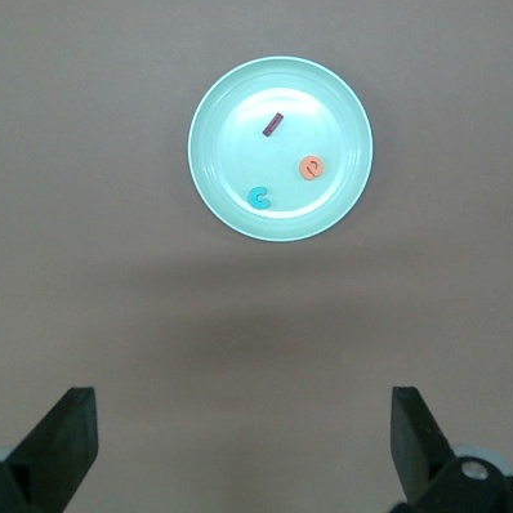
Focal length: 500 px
fingertips to the green plate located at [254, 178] (inches) = 16
